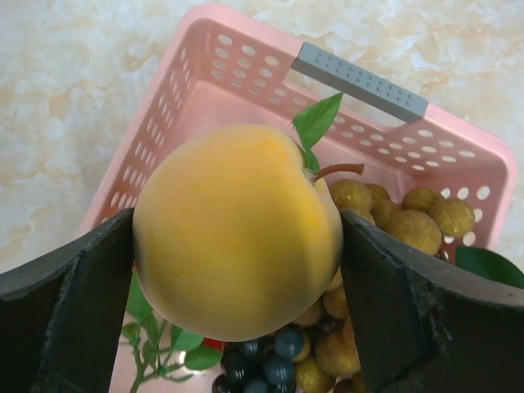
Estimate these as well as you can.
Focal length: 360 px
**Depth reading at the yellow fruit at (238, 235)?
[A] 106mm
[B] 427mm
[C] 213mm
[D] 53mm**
A

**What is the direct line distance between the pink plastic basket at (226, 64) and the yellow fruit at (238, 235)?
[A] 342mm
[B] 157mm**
B

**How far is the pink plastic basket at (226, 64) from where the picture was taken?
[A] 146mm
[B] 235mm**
B

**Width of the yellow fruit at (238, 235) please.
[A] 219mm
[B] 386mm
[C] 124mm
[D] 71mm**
D

